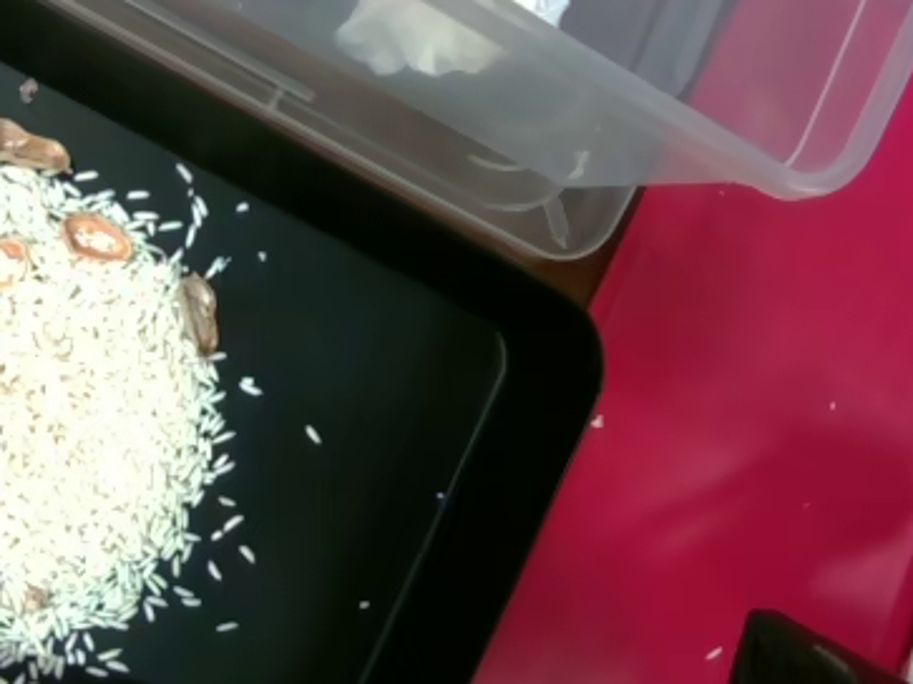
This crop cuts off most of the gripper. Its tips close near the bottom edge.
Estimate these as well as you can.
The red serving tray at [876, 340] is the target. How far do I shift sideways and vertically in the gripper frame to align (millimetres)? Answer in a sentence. Aligning the claw with the red serving tray at [876, 340] in the end effector's frame takes 208 millimeters right and 58 millimeters down.
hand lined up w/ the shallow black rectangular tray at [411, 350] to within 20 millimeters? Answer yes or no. No.
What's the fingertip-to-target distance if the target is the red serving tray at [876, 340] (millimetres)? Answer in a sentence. Distance from the claw tips to the red serving tray at [876, 340] is estimated at 307 millimeters.
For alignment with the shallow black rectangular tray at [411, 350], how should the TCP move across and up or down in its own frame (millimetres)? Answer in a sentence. The alignment correction needed for the shallow black rectangular tray at [411, 350] in the end effector's frame is 22 millimeters right and 38 millimeters down.
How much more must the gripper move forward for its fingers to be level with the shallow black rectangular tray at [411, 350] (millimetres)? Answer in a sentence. The gripper's remaining advance to be level with the shallow black rectangular tray at [411, 350] is 165 millimeters.
